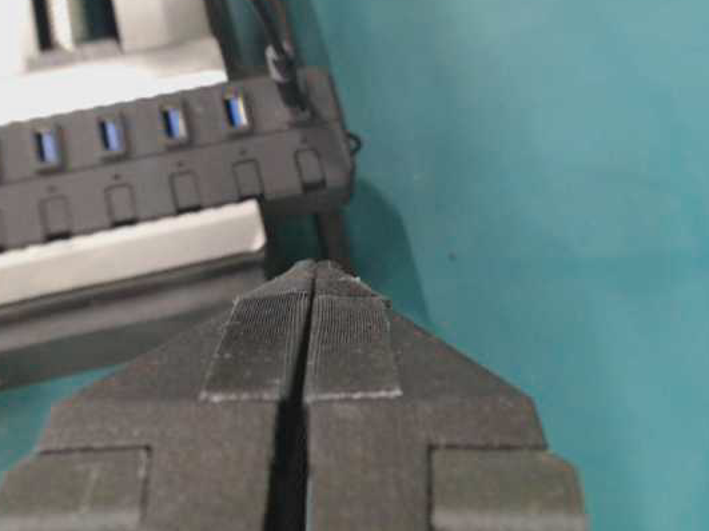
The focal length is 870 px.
Input: Given 500 mm, is the surface at (274, 191) nearer the camera than that?
Output: yes
Input: What's the camera's distance to the surface at (26, 276)? Tell me briefly.
Output: Close to 265 mm.
Input: depth from camera for the surface at (496, 218)
Tell me briefly.
Output: About 340 mm from the camera.
Input: If I'm looking through this camera, how far away is the surface at (83, 287)? Tell me briefly.
Output: Its depth is about 266 mm.
Input: Where along the depth axis is the surface at (60, 100), counting from the camera? Tell me briefly.
Output: I'd say 287 mm.
Input: Please tell me the depth of the surface at (644, 466) as seen from the camera. Tell me briefly.
Output: About 310 mm.
Input: How far is it from the surface at (274, 191) over to the surface at (60, 100)? Tell me briefly.
Output: I get 78 mm.
